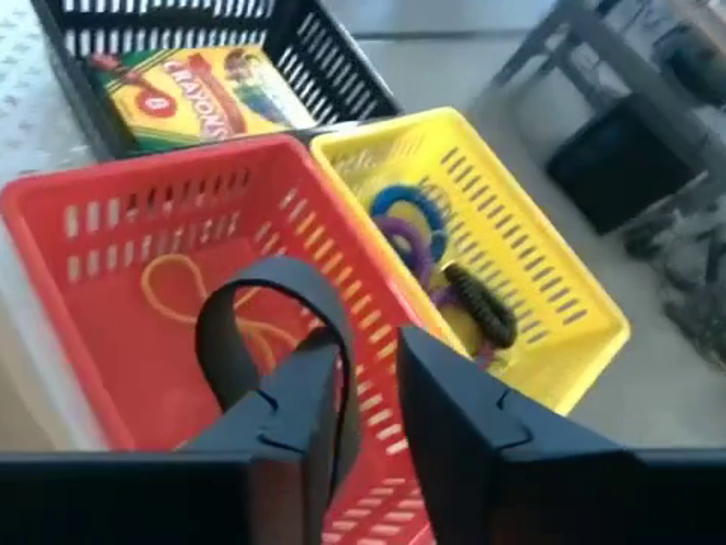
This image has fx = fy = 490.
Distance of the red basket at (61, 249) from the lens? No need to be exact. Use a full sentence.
The distance from the camera to the red basket at (61, 249) is 17 cm.
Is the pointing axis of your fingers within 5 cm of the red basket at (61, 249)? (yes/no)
no
